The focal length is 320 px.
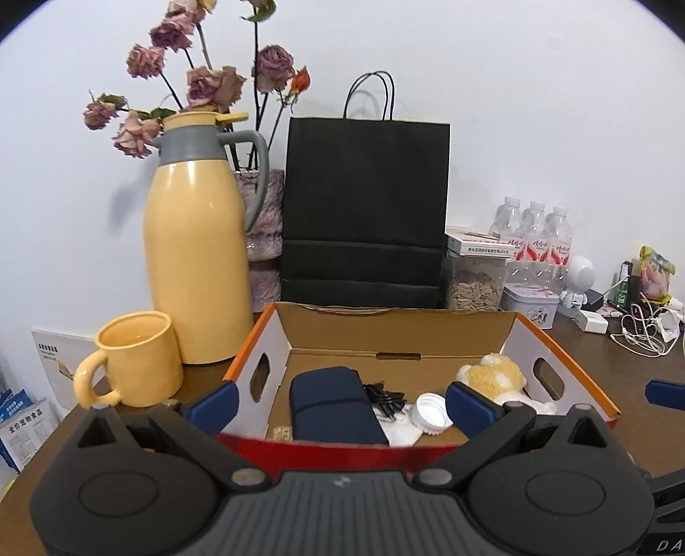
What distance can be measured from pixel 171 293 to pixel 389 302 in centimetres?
33.2

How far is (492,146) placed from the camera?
20.31 inches

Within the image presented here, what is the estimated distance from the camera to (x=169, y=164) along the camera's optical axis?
1.005 ft

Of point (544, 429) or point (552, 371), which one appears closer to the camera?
point (544, 429)

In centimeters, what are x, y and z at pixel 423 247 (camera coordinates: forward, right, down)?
(48.4, 12.5, -9.6)

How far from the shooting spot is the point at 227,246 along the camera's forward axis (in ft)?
1.163

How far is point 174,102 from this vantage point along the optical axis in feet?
1.585

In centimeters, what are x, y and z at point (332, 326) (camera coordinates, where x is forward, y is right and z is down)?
(40.0, -1.5, 2.3)

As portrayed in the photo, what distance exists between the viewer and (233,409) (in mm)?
131

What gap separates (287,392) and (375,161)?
0.352 metres

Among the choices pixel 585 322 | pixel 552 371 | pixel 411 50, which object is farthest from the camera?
pixel 585 322

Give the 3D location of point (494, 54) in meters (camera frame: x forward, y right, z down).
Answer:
(0.435, 0.306, -0.516)

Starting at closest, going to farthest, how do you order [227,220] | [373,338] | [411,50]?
[227,220]
[373,338]
[411,50]

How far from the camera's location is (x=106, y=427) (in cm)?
7.0

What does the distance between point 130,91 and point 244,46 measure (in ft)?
0.941

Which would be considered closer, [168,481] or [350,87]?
[168,481]

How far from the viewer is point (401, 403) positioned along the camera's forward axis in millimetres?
290

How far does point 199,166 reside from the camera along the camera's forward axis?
0.316m

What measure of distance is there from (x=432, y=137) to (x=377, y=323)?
11.52 inches

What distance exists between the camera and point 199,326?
35.6 centimetres

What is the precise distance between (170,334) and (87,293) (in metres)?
0.604

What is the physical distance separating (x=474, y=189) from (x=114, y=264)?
820 millimetres

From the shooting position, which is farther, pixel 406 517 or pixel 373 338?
pixel 373 338
